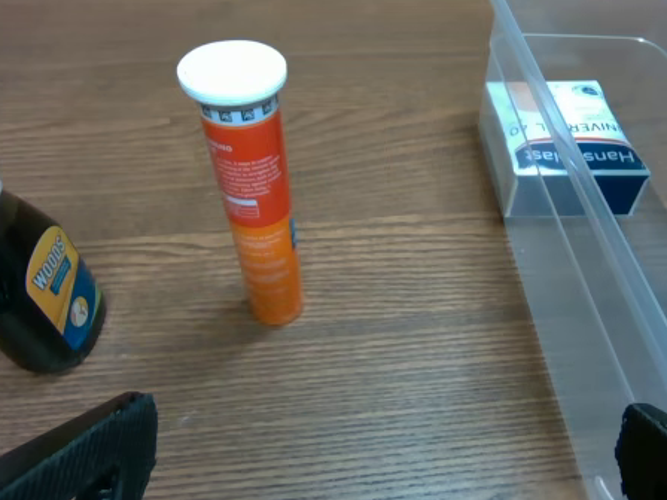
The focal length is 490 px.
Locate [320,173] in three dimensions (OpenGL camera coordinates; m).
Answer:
(-0.008, 0.052, -0.332)

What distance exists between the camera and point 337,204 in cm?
31.2

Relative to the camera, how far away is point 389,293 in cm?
26.4

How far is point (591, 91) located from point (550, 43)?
43mm

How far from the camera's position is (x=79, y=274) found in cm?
23.6

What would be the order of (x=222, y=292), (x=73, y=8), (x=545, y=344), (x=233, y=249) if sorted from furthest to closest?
(x=73, y=8), (x=233, y=249), (x=222, y=292), (x=545, y=344)

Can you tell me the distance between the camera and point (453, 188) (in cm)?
31.9

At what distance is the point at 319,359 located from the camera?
0.241 metres

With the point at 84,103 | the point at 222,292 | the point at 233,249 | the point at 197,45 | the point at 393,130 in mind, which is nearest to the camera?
the point at 222,292

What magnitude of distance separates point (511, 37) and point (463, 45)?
22.5 centimetres

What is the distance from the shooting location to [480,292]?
0.263 meters

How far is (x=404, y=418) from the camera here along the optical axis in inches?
8.63

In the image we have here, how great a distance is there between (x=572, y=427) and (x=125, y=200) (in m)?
0.286

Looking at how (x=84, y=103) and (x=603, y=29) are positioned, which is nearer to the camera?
(x=603, y=29)

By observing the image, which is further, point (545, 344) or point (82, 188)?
point (82, 188)

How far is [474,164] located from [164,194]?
0.685 ft

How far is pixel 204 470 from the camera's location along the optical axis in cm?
20.9

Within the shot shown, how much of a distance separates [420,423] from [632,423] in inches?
5.54

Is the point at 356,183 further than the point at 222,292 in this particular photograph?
Yes

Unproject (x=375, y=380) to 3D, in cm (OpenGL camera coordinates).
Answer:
(2.1, -6.3, -23.2)

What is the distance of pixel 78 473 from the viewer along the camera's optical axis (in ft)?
0.252

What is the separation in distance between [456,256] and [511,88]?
102 mm

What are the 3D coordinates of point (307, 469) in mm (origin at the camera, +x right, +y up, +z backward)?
(-11, -93, -207)
